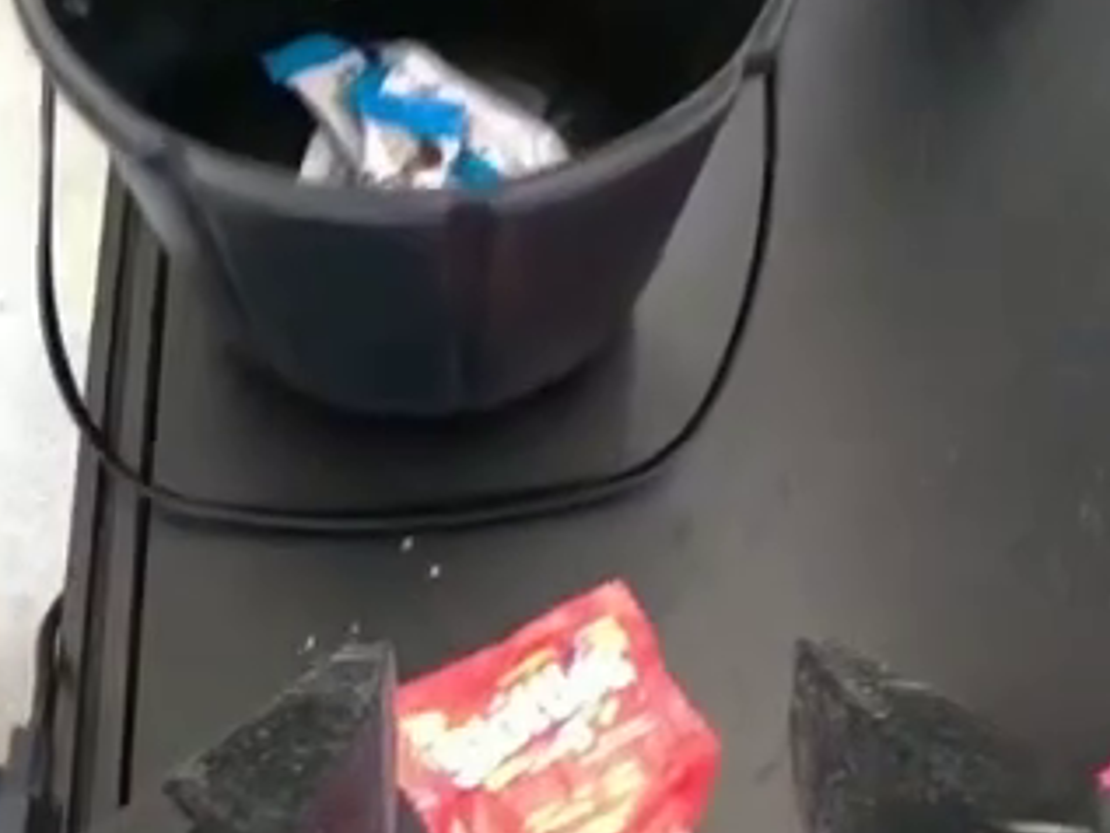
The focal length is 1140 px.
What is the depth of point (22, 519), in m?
1.19
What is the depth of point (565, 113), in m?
0.37
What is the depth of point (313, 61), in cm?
36.6
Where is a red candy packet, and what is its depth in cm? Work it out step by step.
Pixel: (555, 740)
Edges: (430, 829), (685, 698)
Span in the image = sqrt((685 - 430)**2 + (829 - 698)**2) = 287 px
Real span ~ 7.9 cm
Distance = focal length * real span / span in the image = 1140 * 7.9 / 287 = 31.4 cm
